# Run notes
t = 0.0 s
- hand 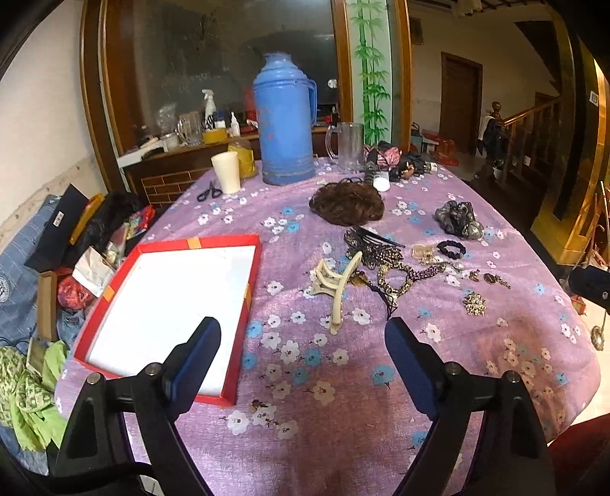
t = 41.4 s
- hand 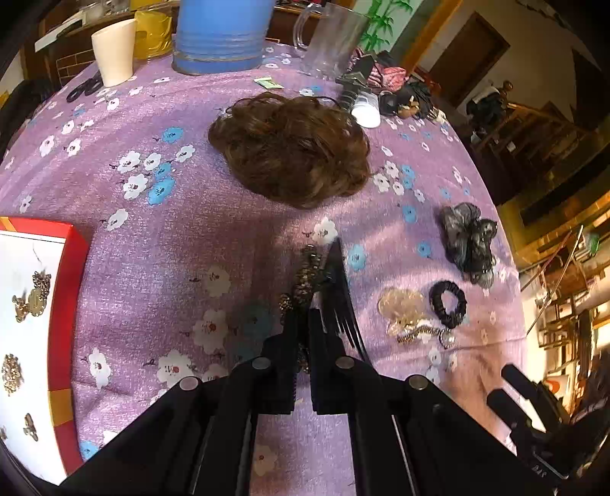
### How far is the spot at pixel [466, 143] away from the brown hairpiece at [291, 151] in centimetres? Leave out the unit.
300.8

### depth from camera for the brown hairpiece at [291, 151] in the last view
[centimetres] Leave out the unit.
15.6

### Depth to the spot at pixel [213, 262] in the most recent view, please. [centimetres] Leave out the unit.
15.6

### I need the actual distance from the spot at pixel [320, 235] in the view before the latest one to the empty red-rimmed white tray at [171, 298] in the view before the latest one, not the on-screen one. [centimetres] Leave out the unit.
27.0

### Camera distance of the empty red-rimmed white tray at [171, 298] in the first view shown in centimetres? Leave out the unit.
30.9

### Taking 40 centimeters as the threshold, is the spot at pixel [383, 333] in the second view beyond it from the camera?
No

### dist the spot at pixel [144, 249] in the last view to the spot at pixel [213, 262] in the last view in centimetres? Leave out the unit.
5.5

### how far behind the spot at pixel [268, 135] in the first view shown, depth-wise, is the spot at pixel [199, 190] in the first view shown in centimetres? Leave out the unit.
10.8

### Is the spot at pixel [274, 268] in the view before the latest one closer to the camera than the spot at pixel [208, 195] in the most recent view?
No

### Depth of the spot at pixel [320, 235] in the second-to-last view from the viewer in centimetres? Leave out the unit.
41.4

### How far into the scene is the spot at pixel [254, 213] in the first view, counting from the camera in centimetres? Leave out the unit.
49.5

